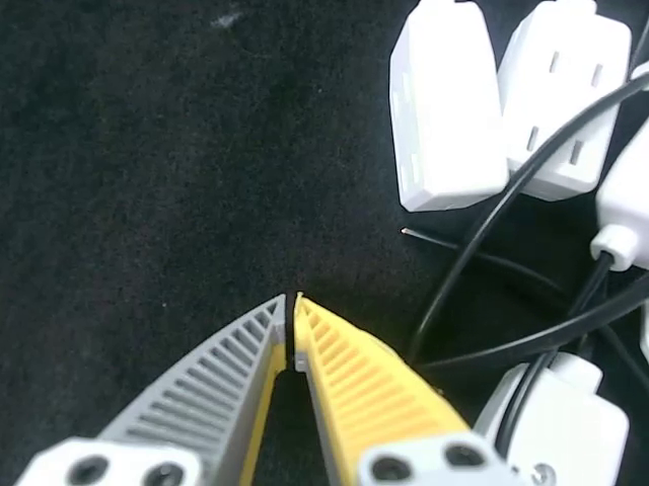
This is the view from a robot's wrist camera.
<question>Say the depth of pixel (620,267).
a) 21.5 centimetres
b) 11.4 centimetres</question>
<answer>b</answer>
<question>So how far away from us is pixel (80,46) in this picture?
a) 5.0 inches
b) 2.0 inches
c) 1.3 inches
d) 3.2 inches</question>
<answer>a</answer>
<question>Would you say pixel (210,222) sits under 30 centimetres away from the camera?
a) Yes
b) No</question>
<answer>a</answer>
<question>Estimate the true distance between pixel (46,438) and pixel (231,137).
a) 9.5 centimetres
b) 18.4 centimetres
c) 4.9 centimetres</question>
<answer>a</answer>
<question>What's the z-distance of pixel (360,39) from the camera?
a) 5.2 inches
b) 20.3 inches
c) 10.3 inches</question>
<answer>a</answer>
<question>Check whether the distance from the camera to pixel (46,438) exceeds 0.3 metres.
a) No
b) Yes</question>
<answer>a</answer>
